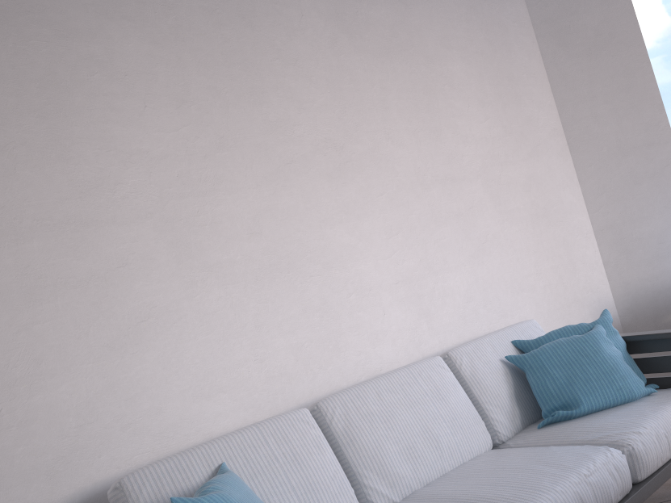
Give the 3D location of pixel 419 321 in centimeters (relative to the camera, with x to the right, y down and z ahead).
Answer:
(34, 29, 293)

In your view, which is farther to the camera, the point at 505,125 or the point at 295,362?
the point at 505,125

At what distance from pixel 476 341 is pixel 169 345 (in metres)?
1.26

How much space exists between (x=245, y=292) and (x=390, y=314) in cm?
68

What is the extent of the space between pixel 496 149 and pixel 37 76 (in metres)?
2.25

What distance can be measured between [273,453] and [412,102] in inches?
70.9

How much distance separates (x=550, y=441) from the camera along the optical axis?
247 centimetres

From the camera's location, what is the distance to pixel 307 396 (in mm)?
2473

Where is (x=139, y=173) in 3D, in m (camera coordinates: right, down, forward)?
(-0.61, -0.25, 2.26)

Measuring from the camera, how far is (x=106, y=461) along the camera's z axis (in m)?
1.98

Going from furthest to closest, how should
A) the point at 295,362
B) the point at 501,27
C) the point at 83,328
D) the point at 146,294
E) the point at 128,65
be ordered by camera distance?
the point at 501,27 > the point at 295,362 > the point at 128,65 > the point at 146,294 > the point at 83,328

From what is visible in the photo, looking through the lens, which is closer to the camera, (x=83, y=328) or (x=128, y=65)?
(x=83, y=328)

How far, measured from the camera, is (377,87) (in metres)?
3.11

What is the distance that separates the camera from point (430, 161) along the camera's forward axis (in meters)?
3.23

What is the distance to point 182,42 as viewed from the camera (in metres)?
2.48

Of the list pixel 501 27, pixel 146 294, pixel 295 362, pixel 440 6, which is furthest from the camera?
pixel 501 27

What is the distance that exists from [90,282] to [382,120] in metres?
1.50

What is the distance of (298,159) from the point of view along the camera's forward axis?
2.71 meters

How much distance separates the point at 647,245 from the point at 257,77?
2.54 m

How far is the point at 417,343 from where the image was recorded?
9.50 ft

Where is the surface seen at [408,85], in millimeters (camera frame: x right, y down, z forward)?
(330, -755, 3251)

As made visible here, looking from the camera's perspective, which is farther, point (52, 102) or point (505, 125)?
point (505, 125)

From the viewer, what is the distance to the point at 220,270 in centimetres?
237
